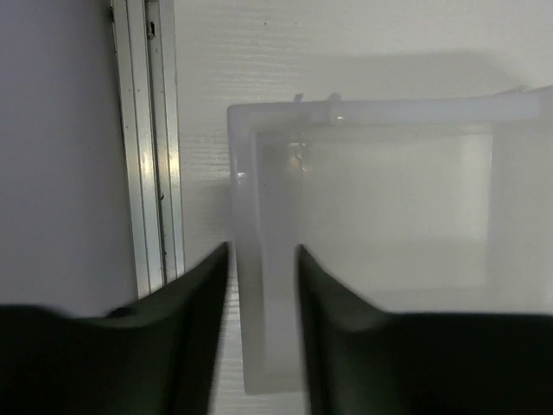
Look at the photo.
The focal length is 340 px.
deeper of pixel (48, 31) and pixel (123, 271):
pixel (123, 271)
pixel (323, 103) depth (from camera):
19.7cm
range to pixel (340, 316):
7.3cm
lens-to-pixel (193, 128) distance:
19.9cm
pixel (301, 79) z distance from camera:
19.7cm
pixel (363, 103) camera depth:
20.0cm
